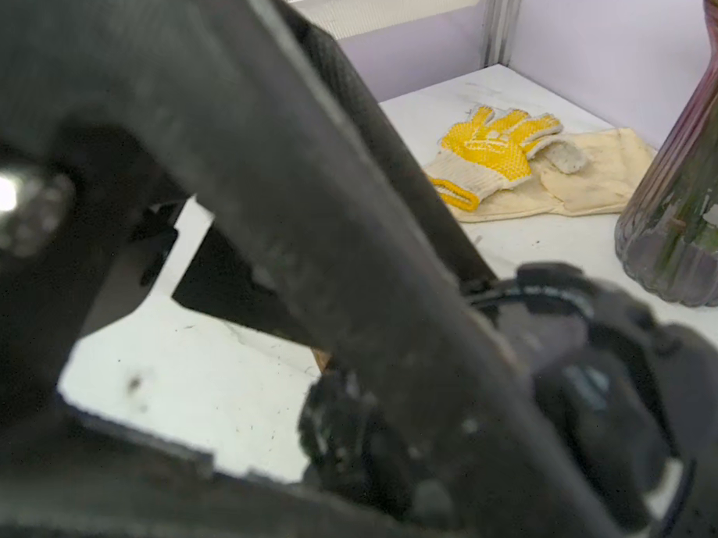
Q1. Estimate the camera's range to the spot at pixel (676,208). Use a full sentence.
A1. In camera coordinates, the spot at pixel (676,208) has a depth of 421 millimetres.

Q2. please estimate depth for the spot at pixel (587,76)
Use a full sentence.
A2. The distance between the camera and the spot at pixel (587,76) comes out to 669 millimetres.

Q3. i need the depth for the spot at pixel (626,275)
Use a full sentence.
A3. The distance between the camera and the spot at pixel (626,275) comes out to 473 millimetres.

